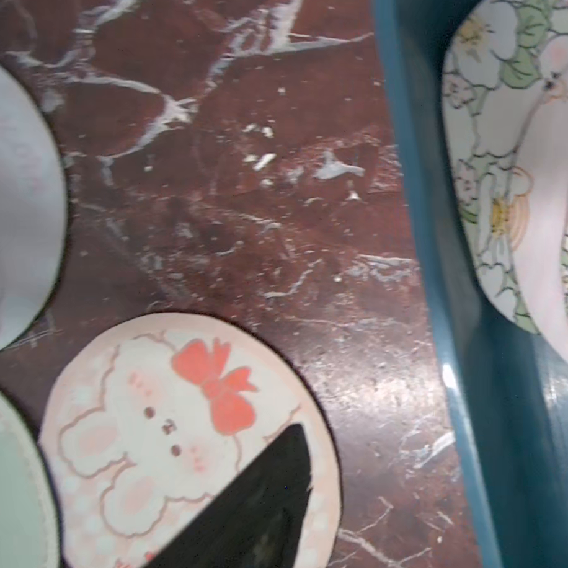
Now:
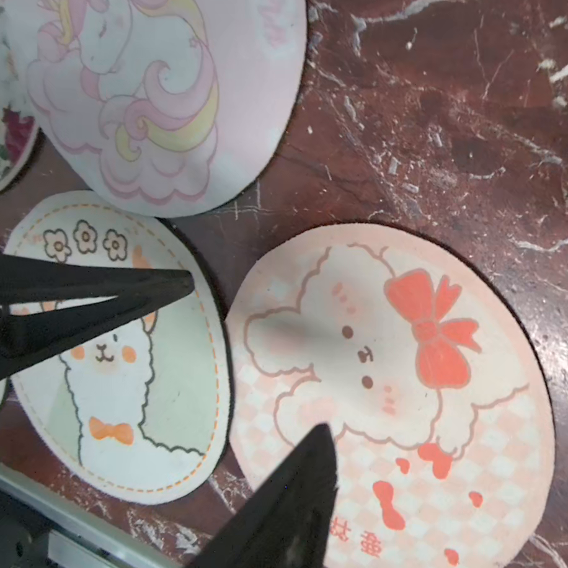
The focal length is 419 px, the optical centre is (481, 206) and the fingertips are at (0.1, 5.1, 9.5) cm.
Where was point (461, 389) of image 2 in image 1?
[251, 427]
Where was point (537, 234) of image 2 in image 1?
[277, 284]
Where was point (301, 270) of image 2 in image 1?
[98, 371]
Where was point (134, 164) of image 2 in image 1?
out of view
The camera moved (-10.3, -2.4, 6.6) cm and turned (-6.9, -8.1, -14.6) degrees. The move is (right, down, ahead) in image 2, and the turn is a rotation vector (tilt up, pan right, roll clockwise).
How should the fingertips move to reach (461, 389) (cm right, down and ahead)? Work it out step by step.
Match in image 1: (251, 427)
Lens distortion: small
Corrected for the turn = (251, 427) rotated by (6.9, 8.1, 14.6) degrees = (295, 304)
Disparity in x = 295 - 461 = -166 px
Pixels from centre = 295 - 481 = -186 px
Depth = (focal length * move right - pixels from centre * move ahead) / disparity = (419 * (-10.3) - (-186) * 6.6) / (-166) = (-4315.7 - (-1227.6)) / (-166) = -3088.1 / (-166) = 18.6 cm
Right of the camera ~ -0.9 cm
Down from the camera ~ 7.6 cm
Offset = (right, down, depth) - fingertips = (-0.9, 7.6, 18.6) - (0.1, 5.1, 9.5) = (-1.0, 2.5, 9.1) cm
Is that point where the fingertips would close? no
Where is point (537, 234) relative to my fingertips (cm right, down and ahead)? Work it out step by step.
Match in image 1: (277, 284)
Lens distortion: small
Corrected for the turn = (277, 284) rotated by (6.9, 8.1, 14.6) degrees = (341, 187)
Disparity in x = 341 - 537 = -196 px
Pixels from centre = 341 - 481 = -140 px
Depth = (focal length * move right - pixels from centre * move ahead) / disparity = (419 * (-10.3) - (-140) * 6.6) / (-196) = (-4315.7 - (-924)) / (-196) = -3391.7 / (-196) = 17.3 cm
Right of the camera = (x - centre x) * depth / focal length = (537 - 481) * 17.3 / 419 = 2.3 cm
Down from the camera = (y - centre y) * depth / focal length = (234 - 206) * 17.3 / 419 = 1.2 cm
Offset = (right, down, depth) - fingertips = (2.3, 1.2, 17.3) - (0.1, 5.1, 9.5) = (2.2, -3.9, 7.8) cm
Is that point where the fingertips would close? no
